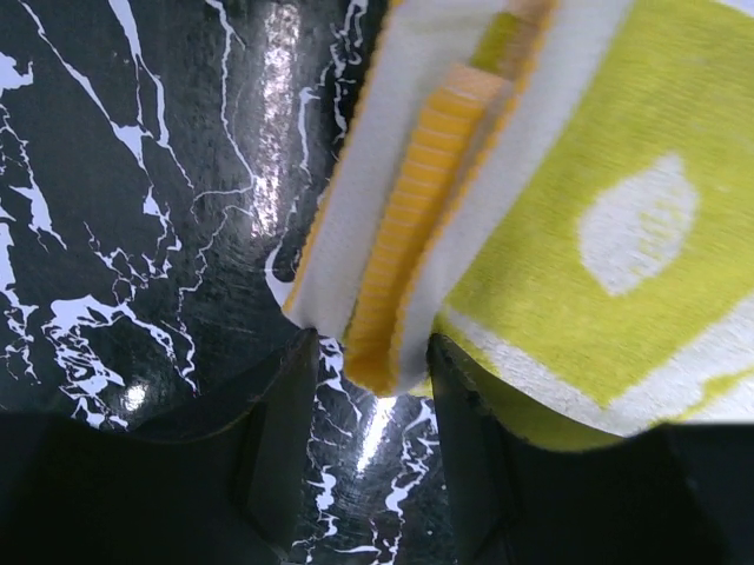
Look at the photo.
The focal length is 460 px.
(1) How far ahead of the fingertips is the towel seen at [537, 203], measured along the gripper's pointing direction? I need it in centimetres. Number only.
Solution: 1.3
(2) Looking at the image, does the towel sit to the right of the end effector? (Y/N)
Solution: Y
